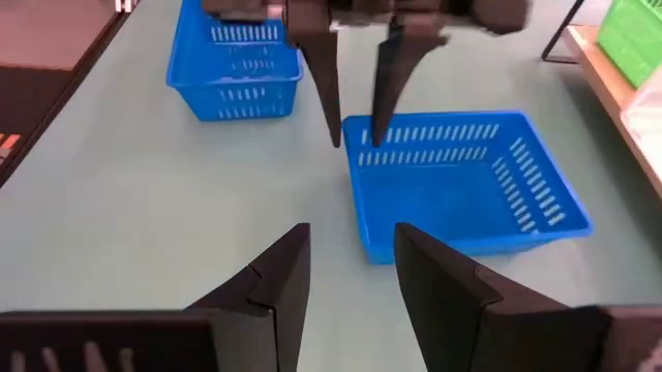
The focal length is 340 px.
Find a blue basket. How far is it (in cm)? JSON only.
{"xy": [217, 84], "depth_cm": 27.3}
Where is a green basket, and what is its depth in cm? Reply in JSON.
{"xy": [631, 31], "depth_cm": 31.1}
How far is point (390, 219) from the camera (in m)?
0.27
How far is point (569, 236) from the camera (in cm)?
20.6
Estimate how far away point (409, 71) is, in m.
0.20
